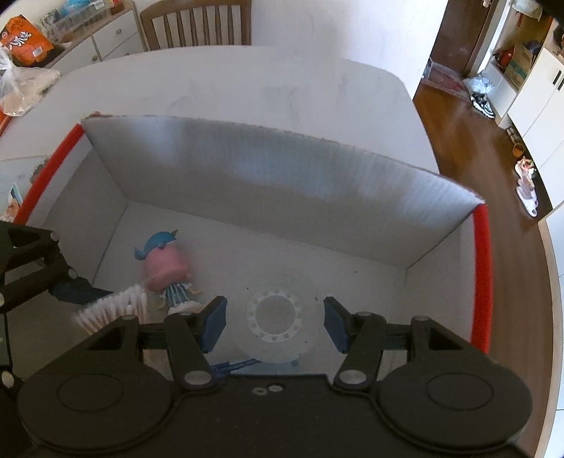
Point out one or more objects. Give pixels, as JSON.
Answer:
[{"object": "wooden chair", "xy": [207, 25]}, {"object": "swabs", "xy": [112, 308]}, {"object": "white table", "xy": [246, 84]}, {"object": "clear tape roll", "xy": [277, 315]}]

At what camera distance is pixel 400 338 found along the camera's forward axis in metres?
0.082
